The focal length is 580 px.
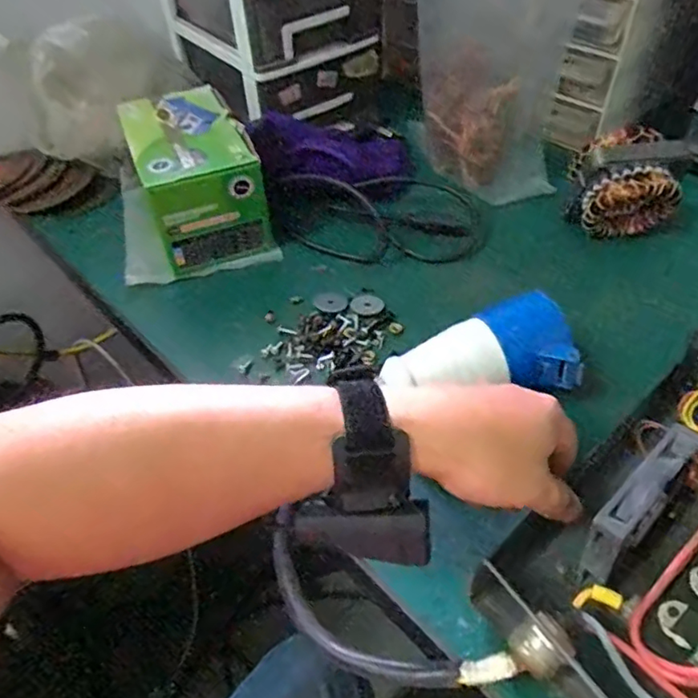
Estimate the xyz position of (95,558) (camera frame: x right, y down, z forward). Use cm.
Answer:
(-11.6, 9.6, 26.7)

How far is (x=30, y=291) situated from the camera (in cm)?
82.1

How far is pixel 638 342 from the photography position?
46.7 cm

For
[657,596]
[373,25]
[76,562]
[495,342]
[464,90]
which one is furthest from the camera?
[373,25]

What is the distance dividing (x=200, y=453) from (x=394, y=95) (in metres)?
0.600

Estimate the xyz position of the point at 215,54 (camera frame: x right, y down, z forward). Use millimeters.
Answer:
(-164, -362, 716)

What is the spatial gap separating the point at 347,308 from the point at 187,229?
0.527 ft

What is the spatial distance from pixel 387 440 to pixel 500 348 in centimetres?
16.9

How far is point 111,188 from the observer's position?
2.184ft

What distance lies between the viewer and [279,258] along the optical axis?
0.561 meters

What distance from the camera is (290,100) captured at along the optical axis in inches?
25.71

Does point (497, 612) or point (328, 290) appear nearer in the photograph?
point (497, 612)

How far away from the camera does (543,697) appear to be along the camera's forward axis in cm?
30.9

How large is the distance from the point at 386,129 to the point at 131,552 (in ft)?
1.867

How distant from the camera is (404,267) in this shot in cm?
53.6

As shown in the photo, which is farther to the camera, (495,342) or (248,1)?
(248,1)

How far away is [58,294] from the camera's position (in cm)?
86.6

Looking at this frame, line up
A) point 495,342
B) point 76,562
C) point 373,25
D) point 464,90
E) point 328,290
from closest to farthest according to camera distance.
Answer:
point 76,562, point 495,342, point 328,290, point 464,90, point 373,25

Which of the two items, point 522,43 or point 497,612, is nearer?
point 497,612

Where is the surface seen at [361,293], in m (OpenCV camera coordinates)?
(0.011, -0.050, 0.523)

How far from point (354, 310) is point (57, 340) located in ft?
2.173

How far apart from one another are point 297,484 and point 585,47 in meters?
0.551

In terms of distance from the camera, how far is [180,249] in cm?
52.8
